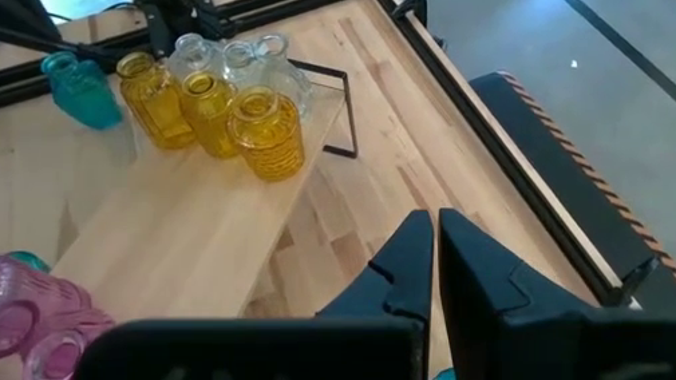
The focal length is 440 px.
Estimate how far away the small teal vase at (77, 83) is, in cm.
65.5
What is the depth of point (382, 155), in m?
0.672
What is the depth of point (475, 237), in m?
0.086
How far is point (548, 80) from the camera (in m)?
1.900
